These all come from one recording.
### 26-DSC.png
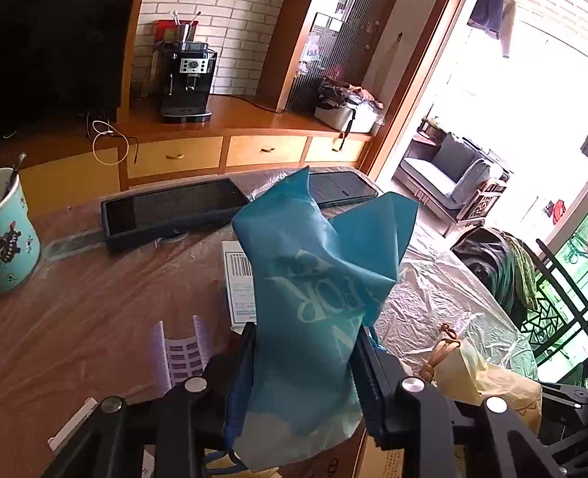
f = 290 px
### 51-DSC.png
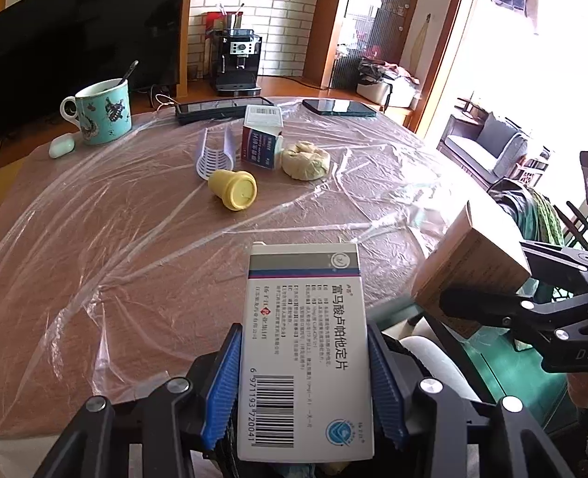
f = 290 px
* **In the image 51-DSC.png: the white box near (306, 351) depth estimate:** 4.0 inches.
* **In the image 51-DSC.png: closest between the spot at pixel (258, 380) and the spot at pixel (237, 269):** The spot at pixel (258, 380).
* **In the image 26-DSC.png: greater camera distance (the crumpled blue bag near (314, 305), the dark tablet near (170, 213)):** The dark tablet.
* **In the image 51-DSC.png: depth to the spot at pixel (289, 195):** 11.4 inches.
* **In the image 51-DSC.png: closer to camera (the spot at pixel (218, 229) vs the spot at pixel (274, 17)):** The spot at pixel (218, 229).
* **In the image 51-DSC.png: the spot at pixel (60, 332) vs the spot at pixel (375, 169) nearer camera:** The spot at pixel (60, 332).
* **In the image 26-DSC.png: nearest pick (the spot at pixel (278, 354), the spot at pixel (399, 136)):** The spot at pixel (278, 354).
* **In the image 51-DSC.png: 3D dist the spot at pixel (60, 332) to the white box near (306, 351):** 7.1 inches.
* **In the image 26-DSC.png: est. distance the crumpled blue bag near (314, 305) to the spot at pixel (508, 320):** 15.3 inches.
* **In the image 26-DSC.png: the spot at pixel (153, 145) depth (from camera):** 39.8 inches.
